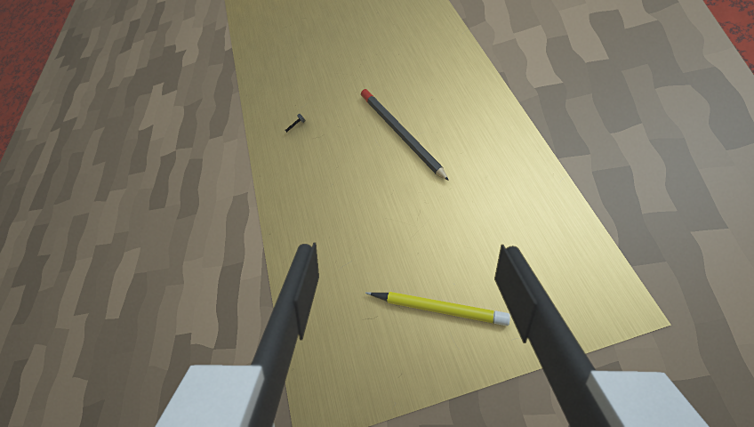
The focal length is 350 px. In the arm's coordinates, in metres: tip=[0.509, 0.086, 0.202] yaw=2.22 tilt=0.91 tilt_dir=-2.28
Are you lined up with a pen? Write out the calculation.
Pen: pixel (445, 308)
Going straight down, the gripper lands at: (440, 305)
Gap right in the picture: about 0.002 m
Gap up in the picture: about -0.002 m
Picture right, in the arm's axes = (cos(yaw), sin(yaw)) = (cos(2.22), sin(2.22)) = (-0.605, 0.797)
Picture up, in the arm's axes = (-sin(yaw), cos(yaw)) = (-0.797, -0.605)
Move = gap right * picture right + gap up * picture up = 0.002 * (-0.605, 0.797) + (-0.002) * (-0.797, -0.605) = (0.000, 0.003) m
Target = tip + move = (0.509, 0.086) + (0.000, 0.003) = (0.509, 0.089) m
Length of the move = sqrt(0.000^2 + 0.003^2) = 0.003 m
Lined up (within 0.02 m)? 0.003 < 0.02, so yes
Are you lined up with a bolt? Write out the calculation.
Bolt: pixel (296, 122)
Going straight down, the gripper lands at: (440, 305)
Gap right in the picture: about -0.134 m
Gap up in the picture: about 0.184 m
Picture right, in the arm's axes = (cos(yaw), sin(yaw)) = (cos(2.22), sin(2.22)) = (-0.605, 0.797)
Picture up, in the arm's axes = (-sin(yaw), cos(yaw)) = (-0.797, -0.605)
Move = gap right * picture right + gap up * picture up = -0.134 * (-0.605, 0.797) + 0.184 * (-0.797, -0.605) = (-0.066, -0.218) m
Target = tip + move = (0.509, 0.086) + (-0.066, -0.218) = (0.443, -0.132) m
Length of the move = sqrt((-0.066)^2 + (-0.218)^2) = 0.228 m
Lined up (within 0.02 m)? 0.228 >= 0.02, so no
